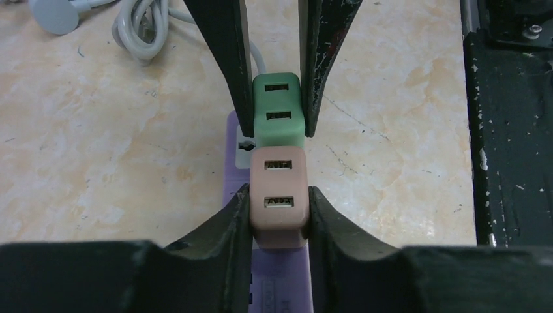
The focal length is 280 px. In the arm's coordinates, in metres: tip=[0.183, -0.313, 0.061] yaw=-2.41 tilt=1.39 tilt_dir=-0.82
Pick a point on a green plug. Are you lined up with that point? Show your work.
Green plug: pixel (279, 122)
Spot straight below the gripper: (281, 193)
Gap right in the image ≈ 0.001 m
Gap up in the image ≈ 0.025 m
Image right, in the arm's axes = (cos(yaw), sin(yaw)) = (cos(-2.41), sin(-2.41)) = (-0.744, -0.668)
Image up, in the arm's axes = (-sin(yaw), cos(yaw)) = (0.668, -0.744)
Move = gap right × image right + gap up × image up = 0.001 × (-0.744, -0.668) + 0.025 × (0.668, -0.744) = (0.016, -0.019) m
Goal = tip + move = (0.183, -0.313) + (0.016, -0.019) = (0.199, -0.332) m
Distance to move = √(0.016² + (-0.019)²) = 0.025 m
Lined up (within 0.02 m)? 0.025 ≥ 0.02, so no
